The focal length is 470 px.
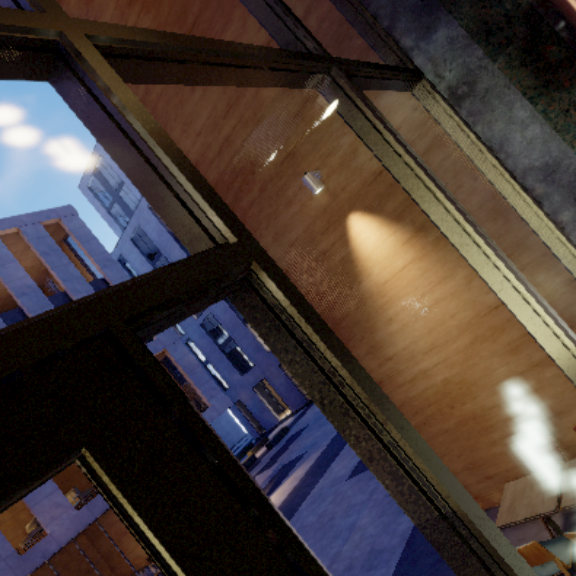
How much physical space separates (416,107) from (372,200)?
109cm

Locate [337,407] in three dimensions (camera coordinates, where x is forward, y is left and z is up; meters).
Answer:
(1.50, -0.16, -0.39)

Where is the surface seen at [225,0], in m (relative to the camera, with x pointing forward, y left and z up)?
(5.74, 0.72, 3.37)

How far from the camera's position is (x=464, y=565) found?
143 centimetres

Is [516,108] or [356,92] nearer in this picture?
[356,92]

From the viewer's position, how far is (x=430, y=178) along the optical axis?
3084mm

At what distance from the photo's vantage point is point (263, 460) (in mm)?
27665

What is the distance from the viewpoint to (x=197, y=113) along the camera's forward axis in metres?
6.48

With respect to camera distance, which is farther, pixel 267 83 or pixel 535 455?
pixel 535 455

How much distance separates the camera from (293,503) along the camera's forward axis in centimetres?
1461

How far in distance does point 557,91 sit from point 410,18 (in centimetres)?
158

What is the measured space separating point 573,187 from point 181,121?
4.95 meters

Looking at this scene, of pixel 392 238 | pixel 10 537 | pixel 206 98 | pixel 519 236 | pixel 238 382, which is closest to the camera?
pixel 519 236

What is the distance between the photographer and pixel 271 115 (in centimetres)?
589

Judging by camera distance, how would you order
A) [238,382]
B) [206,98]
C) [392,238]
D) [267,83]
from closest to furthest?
1. [267,83]
2. [392,238]
3. [206,98]
4. [238,382]

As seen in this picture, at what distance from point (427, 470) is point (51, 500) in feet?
58.4

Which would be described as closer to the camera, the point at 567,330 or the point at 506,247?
the point at 567,330

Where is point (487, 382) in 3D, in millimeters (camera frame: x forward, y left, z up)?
(5458, -2407, -1147)

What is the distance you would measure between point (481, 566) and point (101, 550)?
2607 centimetres

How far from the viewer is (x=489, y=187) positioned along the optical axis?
4.80 metres

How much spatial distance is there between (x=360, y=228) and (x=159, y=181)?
435 centimetres

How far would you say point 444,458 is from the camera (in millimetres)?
6126

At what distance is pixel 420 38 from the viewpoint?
4.73m
